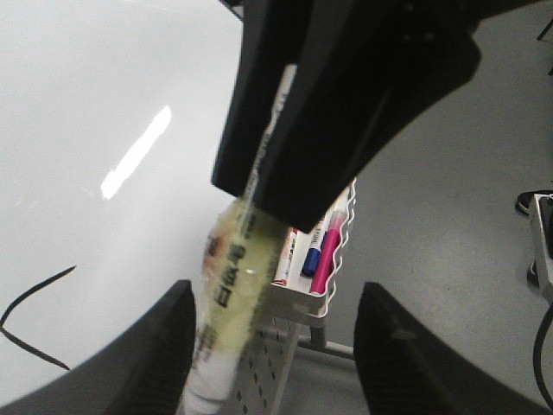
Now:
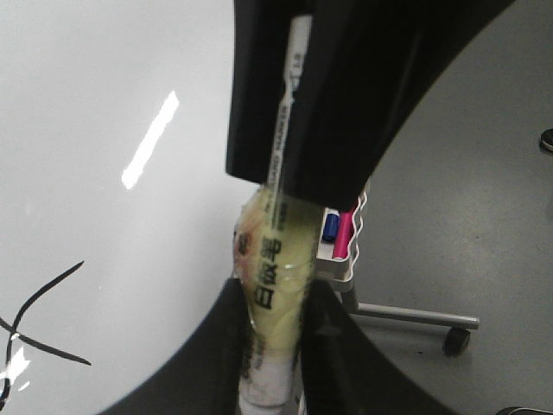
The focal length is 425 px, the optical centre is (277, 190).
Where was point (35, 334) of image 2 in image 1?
[21, 333]
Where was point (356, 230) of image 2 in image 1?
[335, 267]
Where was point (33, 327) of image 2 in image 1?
[19, 326]
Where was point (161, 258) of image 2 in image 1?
[149, 272]
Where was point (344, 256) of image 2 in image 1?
[321, 292]
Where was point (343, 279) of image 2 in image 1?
[317, 315]
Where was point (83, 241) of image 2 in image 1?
[78, 248]
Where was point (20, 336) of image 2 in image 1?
[5, 333]
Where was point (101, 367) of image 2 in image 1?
hidden
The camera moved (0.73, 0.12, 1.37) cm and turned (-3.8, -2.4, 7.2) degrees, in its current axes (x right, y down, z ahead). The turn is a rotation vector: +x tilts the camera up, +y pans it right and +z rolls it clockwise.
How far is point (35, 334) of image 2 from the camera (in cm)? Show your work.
In image 1: (21, 333)
Lens distortion: small
Corrected for the turn = (21, 333) rotated by (3.8, 2.4, -7.2) degrees = (67, 328)
Disparity in x = 67 - 35 = 32 px
Pixels from centre = 67 - 277 = -210 px
Depth = (focal length * move right - pixels from centre * move ahead) / disparity = (425 * 0.73 - (-210) * 1.37) / 32 = (310.25 - (-287.7)) / 32 = 597.95 / 32 = 18.7 cm
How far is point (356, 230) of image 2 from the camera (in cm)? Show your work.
In image 1: (335, 267)
Lens distortion: small
Corrected for the turn = (335, 267) rotated by (3.8, 2.4, -7.2) degrees = (360, 230)
Disparity in x = 360 - 356 = 4 px, too small to triangulate
Depth ≈ 48.7 cm
